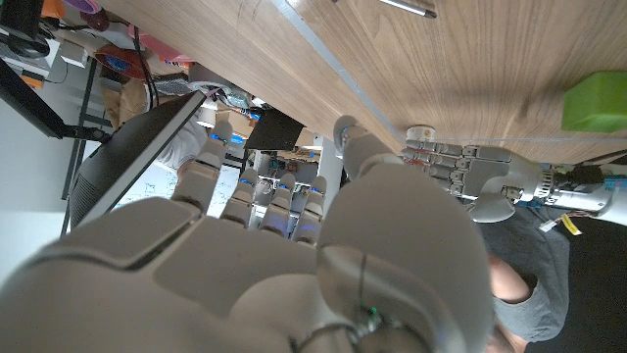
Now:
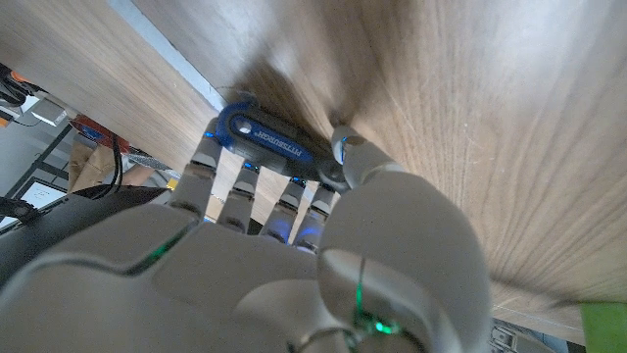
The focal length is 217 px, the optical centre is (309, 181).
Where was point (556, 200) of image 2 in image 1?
out of view
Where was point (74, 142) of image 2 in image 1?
[102, 90]
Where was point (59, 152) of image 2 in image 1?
[93, 104]
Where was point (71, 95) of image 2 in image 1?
out of view
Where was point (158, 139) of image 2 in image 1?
[179, 20]
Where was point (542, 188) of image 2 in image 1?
out of view
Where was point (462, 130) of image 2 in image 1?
out of view
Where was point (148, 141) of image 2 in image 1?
[171, 27]
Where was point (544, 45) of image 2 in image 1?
out of view
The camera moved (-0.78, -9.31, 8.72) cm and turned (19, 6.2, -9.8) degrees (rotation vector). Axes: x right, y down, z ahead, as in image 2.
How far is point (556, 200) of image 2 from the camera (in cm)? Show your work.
In image 1: out of view, so can't triangulate
Estimated depth ≈ 13.8 cm
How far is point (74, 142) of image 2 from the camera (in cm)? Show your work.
In image 1: (102, 90)
Lens distortion: small, but non-square pixels can throw off triangulation
Estimated depth ≈ 125.1 cm
